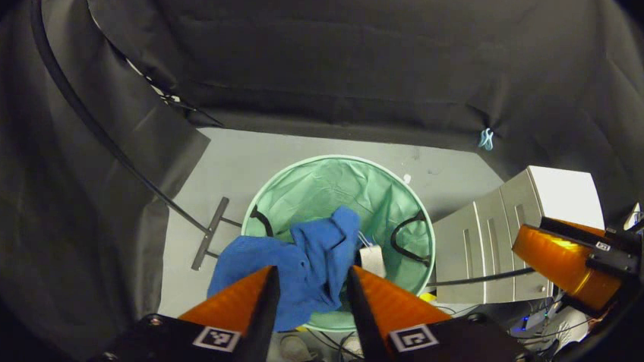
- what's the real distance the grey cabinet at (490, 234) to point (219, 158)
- 41 inches
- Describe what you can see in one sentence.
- A gripper with orange fingers reaches over a round green fabric basket with a blue cloth draped in and over it, beside a light-coloured drawer unit on a grey surface surrounded by dark sheeting.
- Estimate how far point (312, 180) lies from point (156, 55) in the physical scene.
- 27 inches
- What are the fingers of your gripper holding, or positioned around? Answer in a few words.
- Positioned around a blue cloth
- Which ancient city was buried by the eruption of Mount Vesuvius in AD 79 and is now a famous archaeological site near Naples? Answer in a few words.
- Pompeii
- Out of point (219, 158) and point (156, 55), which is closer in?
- point (156, 55)
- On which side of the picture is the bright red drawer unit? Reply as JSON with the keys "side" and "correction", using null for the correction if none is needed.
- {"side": "right", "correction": "The drawer unit is white and grey, not bright red."}
